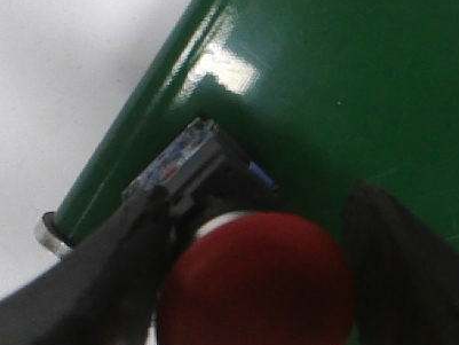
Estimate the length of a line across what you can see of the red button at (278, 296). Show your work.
True size ≈ 3.8 cm
Endpoints: (157, 333), (349, 276)
Size in pixels = √((349 - 157)² + (333 - 276)²) = 200 px
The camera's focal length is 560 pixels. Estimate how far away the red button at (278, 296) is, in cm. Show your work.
Depth = focal length × true size / size in pixels = 560 × 3.8 / 200 = 10.6 cm
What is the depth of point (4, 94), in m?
0.224
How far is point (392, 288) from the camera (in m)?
0.097
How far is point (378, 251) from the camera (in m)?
0.106
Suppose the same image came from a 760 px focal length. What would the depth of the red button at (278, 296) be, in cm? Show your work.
Depth = focal length × true size / size in pixels = 760 × 3.8 / 200 = 14.4 cm
